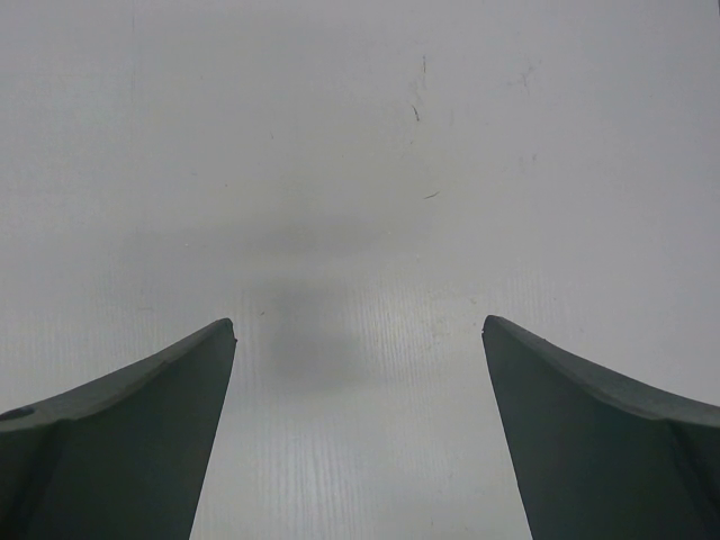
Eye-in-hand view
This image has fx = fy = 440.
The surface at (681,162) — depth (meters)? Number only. 0.385
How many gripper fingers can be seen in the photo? Two gripper fingers can be seen.
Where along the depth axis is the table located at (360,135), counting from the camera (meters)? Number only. 0.347
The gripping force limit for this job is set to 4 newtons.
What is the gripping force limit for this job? 4 newtons
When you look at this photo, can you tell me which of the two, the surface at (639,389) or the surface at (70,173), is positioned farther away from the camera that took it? surface at (70,173)
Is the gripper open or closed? The gripper is open.
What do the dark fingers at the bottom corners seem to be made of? Dark plastic or rubber
